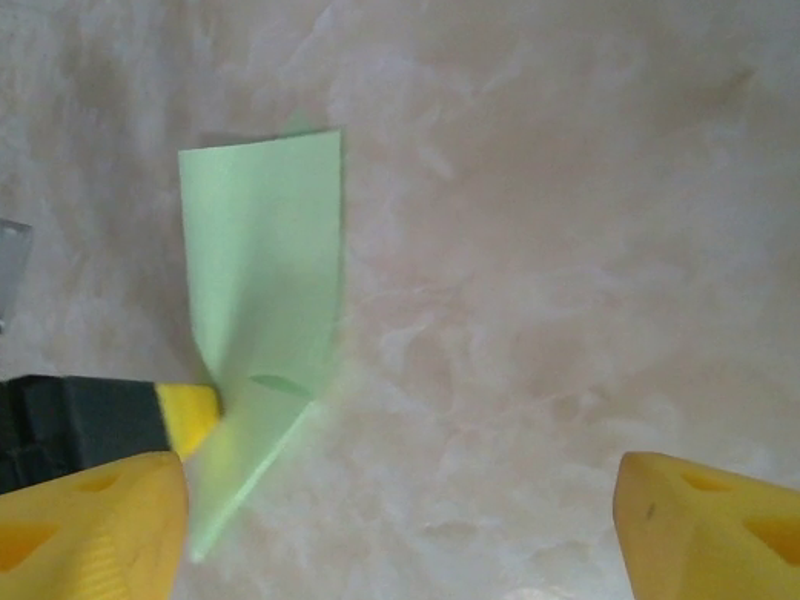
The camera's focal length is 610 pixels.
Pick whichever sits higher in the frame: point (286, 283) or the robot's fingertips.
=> point (286, 283)
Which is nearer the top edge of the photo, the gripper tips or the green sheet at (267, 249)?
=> the green sheet at (267, 249)
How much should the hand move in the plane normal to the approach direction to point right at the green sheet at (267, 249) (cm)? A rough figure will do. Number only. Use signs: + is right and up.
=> (-6, -4)
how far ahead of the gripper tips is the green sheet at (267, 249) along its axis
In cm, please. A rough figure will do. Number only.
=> 16
